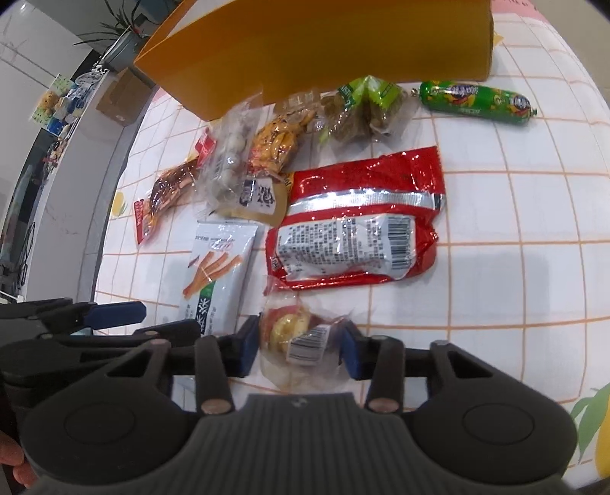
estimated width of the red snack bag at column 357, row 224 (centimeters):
7.5
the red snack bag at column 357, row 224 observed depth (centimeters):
15.3
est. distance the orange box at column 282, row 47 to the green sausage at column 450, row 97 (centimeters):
12.7
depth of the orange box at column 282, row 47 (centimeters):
17.4
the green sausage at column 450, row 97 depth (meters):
0.154
